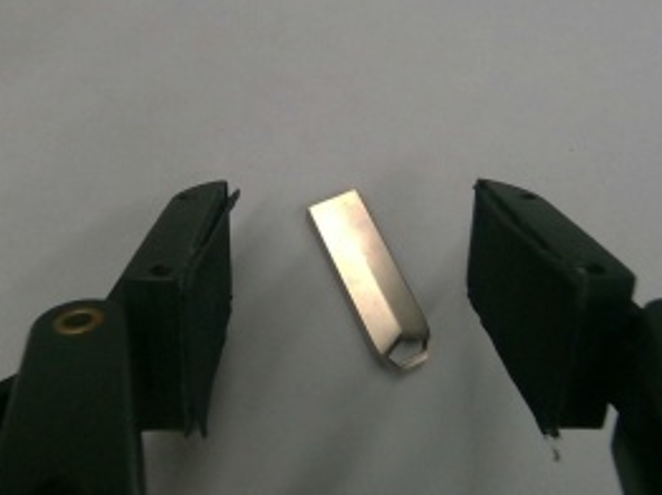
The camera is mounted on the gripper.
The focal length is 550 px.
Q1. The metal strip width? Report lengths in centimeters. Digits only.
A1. 1.2

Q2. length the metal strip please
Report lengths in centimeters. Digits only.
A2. 3.9

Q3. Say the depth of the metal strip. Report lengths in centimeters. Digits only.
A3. 11.4

